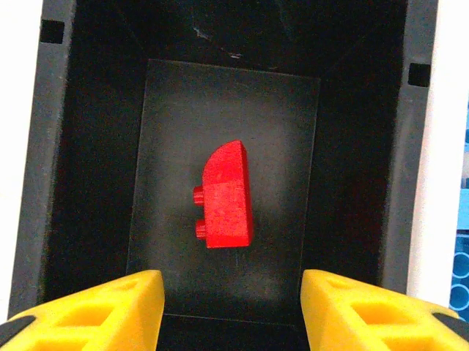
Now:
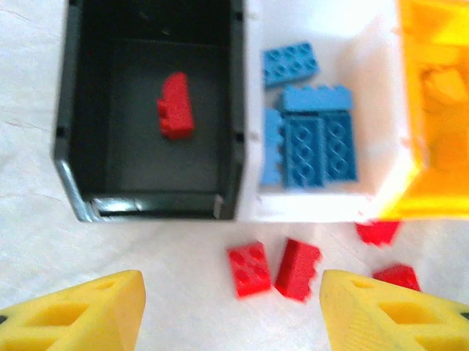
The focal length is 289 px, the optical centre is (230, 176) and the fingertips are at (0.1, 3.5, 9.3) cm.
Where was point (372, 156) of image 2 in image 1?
out of view
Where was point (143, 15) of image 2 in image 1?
[200, 32]
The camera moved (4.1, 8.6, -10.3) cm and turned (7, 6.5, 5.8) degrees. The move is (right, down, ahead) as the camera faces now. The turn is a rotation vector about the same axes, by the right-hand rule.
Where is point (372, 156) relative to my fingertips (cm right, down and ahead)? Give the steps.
In image 1: out of view, so can't triangulate
Estimated depth ≈ 23.8 cm
Right of the camera = (x - centre x) × depth / focal length = (372 - 230) × 23.8 / 289 = 11.7 cm
Down from the camera = (y - centre y) × depth / focal length = (156 - 176) × 23.8 / 289 = -1.6 cm
From the fingertips = (right, down, depth) - fingertips = (11.7, -1.6, 23.8) - (0.1, 3.5, 9.3) = (11.6, -5.1, 14.5) cm
Between the fingers? no
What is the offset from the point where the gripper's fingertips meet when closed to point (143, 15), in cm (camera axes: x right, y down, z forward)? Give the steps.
In image 1: (200, 32)
Lens distortion: small
Without the rotation = (200, 32) rotated by (-7, -6.5, -5.8) degrees = (156, 76)
Parallax in y = 76 - 15 = 61 px
Pixels from centre = 76 - 176 = -100 px
Depth = (focal length × move down - pixels from centre × move ahead) / parallax = (289 × 8.6 - (-100) × (-10.3)) / 61 = (2485.4 - 1030) / 61 = 1455.4 / 61 = 23.9 cm
Right of the camera ≈ -7.3 cm
Down from the camera ≈ -13.5 cm
From the fingertips = (right, down, depth) - fingertips = (-7.3, -13.5, 23.9) - (0.1, 3.5, 9.3) = (-7.4, -17.0, 14.6) cm
Between the fingers? no
